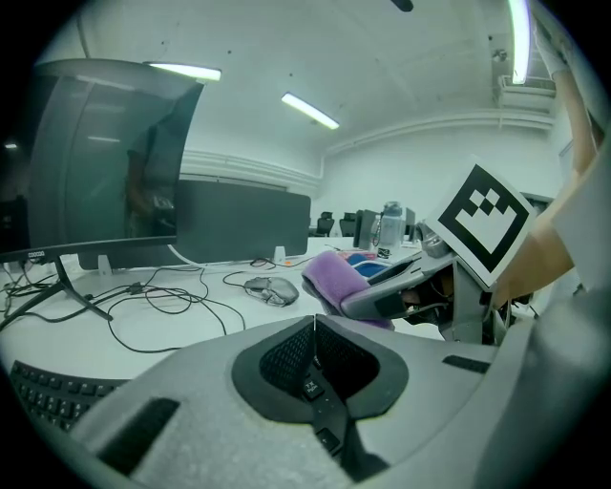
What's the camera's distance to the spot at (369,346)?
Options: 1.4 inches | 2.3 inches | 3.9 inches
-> 2.3 inches
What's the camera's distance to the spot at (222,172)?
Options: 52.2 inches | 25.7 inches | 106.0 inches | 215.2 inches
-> 106.0 inches
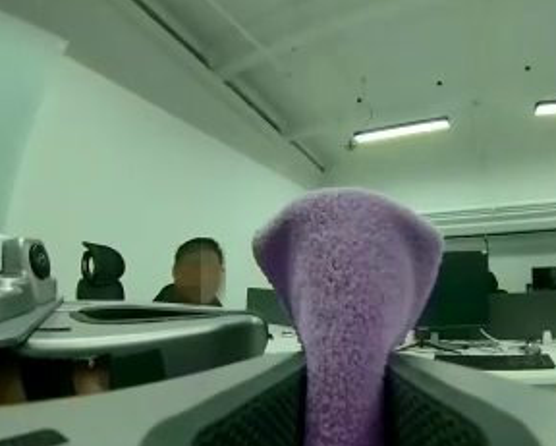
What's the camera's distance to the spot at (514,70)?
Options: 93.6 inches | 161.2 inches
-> 93.6 inches
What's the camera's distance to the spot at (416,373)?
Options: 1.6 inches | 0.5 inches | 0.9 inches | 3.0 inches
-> 3.0 inches
